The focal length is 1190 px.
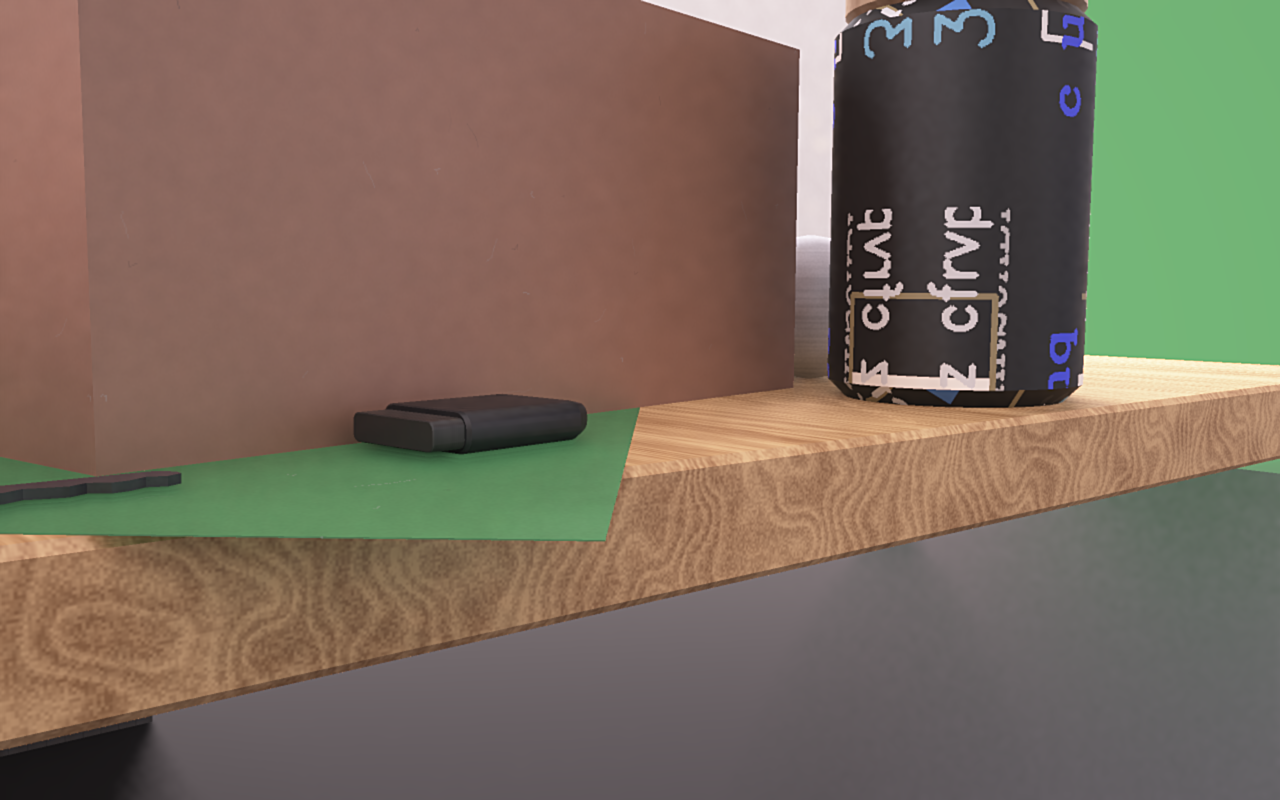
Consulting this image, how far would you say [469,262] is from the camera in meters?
0.301

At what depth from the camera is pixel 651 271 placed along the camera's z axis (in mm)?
361

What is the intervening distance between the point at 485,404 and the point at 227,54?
0.092m

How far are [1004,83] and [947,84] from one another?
1.6 centimetres

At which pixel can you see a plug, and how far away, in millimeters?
(471, 423), 256 millimeters

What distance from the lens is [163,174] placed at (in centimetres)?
23.5

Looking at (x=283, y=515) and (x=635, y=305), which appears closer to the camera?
(x=283, y=515)

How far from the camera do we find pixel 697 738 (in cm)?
183.0

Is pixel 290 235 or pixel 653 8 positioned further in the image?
pixel 653 8

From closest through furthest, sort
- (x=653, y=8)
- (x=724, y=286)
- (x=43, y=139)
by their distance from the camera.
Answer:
(x=43, y=139), (x=653, y=8), (x=724, y=286)

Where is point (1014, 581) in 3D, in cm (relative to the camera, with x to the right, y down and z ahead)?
(88.6, 42.9, 281.3)

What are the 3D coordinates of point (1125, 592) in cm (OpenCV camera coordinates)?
(110.9, 44.0, 271.8)

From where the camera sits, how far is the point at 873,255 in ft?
1.219

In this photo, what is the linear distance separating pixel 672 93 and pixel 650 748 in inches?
61.19

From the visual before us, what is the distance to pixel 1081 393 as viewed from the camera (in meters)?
0.419

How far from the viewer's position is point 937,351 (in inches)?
14.23

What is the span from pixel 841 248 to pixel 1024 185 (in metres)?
0.060

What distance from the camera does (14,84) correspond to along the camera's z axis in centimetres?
23.6
